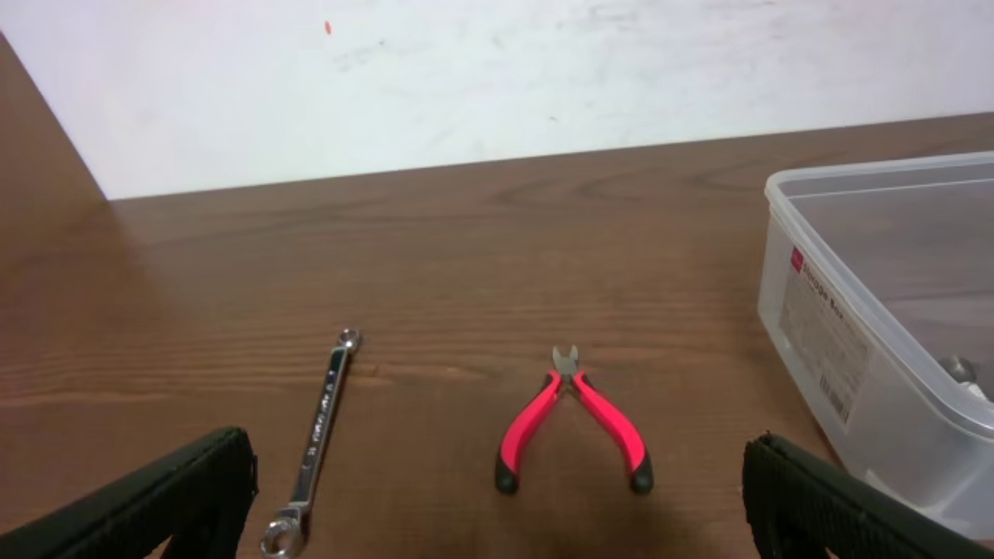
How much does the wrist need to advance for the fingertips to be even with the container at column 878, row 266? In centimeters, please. 23.6 cm forward.
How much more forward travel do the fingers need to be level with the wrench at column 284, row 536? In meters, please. 0.097 m more.
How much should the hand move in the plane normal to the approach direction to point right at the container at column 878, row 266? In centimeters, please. Shift 25.4 cm right and 6.7 cm down.
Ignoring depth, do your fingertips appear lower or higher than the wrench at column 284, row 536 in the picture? The fingertips are higher in the picture.
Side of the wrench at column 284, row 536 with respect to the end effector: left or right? Easy: left.
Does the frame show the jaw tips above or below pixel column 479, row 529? In the frame, the jaw tips are above pixel column 479, row 529.
